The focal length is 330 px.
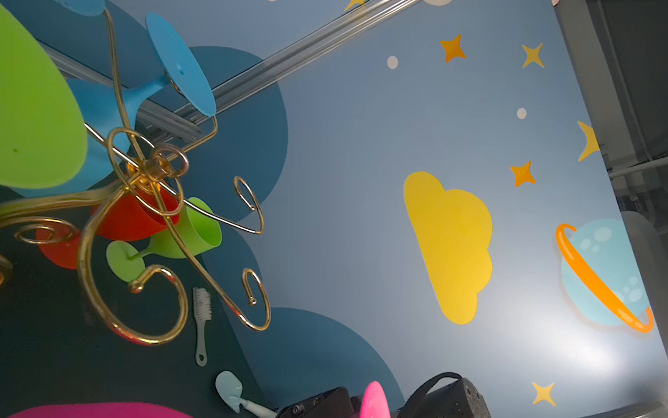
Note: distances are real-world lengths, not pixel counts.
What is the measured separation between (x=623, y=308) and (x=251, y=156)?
0.95 meters

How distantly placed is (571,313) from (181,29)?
971 millimetres

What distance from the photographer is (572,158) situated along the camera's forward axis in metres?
0.72

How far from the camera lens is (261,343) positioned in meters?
0.83

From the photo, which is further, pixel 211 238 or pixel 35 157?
pixel 211 238

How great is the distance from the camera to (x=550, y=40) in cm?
74.1

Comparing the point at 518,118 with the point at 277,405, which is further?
the point at 277,405

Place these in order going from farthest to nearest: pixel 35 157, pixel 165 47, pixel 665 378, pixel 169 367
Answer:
pixel 665 378, pixel 169 367, pixel 165 47, pixel 35 157

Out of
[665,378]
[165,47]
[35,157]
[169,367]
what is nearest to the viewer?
[35,157]

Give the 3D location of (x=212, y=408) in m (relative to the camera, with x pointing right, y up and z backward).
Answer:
(-0.239, -0.369, -0.613)

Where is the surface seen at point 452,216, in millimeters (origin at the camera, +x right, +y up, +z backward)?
(282, -22, -763)

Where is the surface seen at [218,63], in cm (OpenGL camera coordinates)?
(-23.8, 27.8, -76.8)

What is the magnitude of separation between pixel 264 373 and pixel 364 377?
0.26 metres

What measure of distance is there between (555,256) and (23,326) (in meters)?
0.94

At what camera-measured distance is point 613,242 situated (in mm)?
700

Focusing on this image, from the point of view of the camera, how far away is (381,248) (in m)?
0.79

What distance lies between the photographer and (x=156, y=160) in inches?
9.02

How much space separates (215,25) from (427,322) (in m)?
0.72

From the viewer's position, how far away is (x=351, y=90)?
2.656 feet

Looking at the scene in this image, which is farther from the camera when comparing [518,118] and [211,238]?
[518,118]

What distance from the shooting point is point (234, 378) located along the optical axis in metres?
0.69

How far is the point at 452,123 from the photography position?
770 millimetres

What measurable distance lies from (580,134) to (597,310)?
38.1 cm
